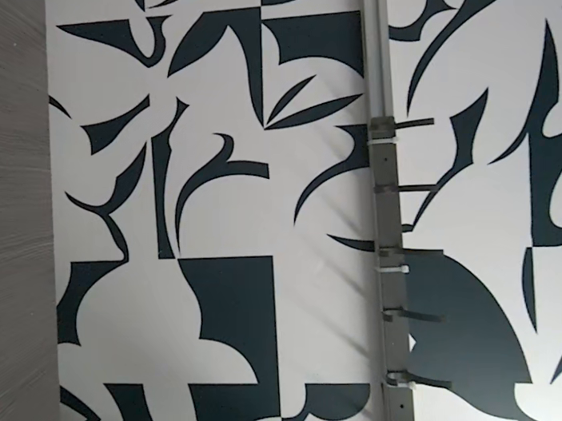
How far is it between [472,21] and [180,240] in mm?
477

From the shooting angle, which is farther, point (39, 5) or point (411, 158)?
point (411, 158)

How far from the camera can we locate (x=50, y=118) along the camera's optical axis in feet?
2.437

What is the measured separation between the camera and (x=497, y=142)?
2.494 feet

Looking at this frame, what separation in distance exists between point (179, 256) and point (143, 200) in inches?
3.58

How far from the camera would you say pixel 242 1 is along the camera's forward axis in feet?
2.451

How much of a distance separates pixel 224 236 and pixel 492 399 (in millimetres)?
397

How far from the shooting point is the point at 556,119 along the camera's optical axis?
0.761 metres

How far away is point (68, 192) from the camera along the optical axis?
2.445ft

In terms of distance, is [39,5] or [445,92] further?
[445,92]

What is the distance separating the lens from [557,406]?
76.8cm

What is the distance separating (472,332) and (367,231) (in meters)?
0.179

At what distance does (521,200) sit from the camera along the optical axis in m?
0.762

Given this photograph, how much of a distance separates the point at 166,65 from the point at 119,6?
109 millimetres

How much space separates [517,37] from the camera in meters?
0.758

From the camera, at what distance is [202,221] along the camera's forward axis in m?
0.752

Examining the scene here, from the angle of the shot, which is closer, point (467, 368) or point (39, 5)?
point (39, 5)

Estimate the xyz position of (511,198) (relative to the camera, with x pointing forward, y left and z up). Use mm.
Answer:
(762, -289, 18)

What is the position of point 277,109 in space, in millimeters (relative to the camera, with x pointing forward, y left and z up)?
(752, 9, 134)

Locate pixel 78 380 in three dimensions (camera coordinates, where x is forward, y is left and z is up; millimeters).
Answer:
(753, 296, -231)

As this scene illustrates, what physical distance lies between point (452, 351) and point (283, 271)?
0.237 m
